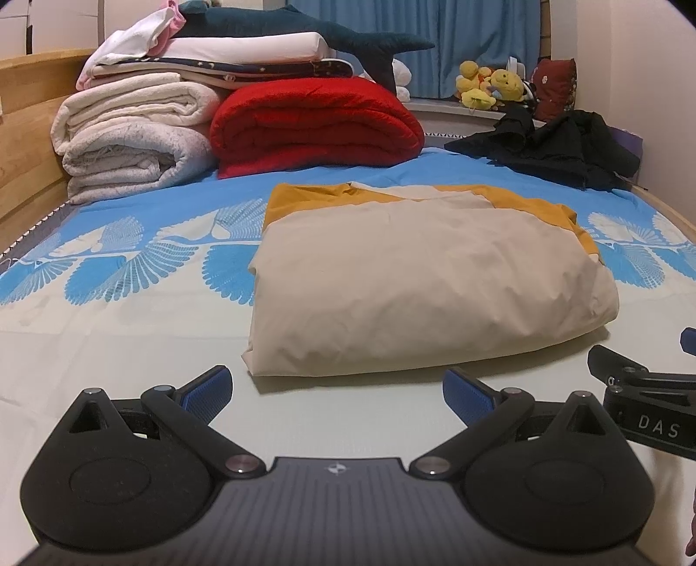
<question>Are the camera and the plush shark located at (304, 25) separated by more than 2000 millimeters? Return a boolean.</question>
<answer>false</answer>
<question>point (357, 449) or point (483, 166) nearer to camera</question>
<answer>point (357, 449)</answer>
<question>How far is point (525, 213) from where the picture was taken?</question>
<answer>about 300 millimeters</answer>
<question>Give a pixel on a red blanket, and its distance along the optical axis in millimeters.</question>
<answer>(313, 126), 745 millimeters</answer>
<question>Give the pixel coordinates of any bed sheet.</question>
<answer>(108, 348)</answer>
